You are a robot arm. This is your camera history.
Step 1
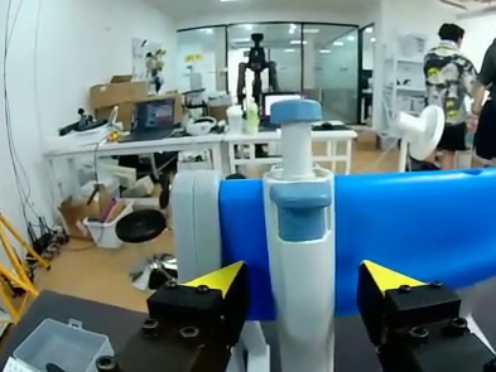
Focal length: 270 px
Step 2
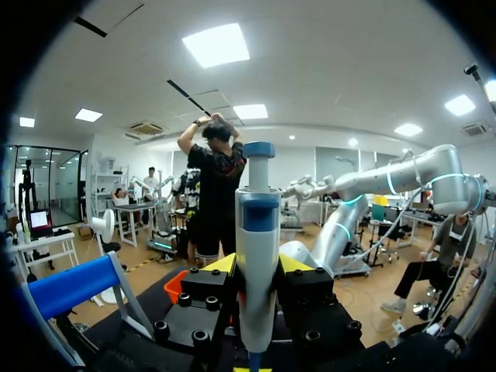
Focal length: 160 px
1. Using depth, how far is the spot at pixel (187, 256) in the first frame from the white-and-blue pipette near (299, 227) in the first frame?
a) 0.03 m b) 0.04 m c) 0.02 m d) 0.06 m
d
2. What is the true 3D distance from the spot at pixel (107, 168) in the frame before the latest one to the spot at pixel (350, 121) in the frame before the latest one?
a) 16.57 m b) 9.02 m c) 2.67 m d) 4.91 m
d
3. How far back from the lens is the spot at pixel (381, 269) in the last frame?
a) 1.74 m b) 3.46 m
a
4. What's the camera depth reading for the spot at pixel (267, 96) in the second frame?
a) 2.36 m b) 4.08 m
a
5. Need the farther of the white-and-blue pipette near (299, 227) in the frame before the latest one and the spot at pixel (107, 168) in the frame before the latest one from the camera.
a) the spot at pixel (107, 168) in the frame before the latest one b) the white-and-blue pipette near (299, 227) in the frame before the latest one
a
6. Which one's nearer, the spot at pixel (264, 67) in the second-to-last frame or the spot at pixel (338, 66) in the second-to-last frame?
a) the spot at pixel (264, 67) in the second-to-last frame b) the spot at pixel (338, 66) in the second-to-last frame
a
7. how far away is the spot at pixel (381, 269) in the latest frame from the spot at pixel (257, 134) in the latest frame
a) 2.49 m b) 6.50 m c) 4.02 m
c
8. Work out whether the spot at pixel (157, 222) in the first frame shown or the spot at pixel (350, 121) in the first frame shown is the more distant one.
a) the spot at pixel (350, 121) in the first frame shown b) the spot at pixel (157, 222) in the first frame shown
a
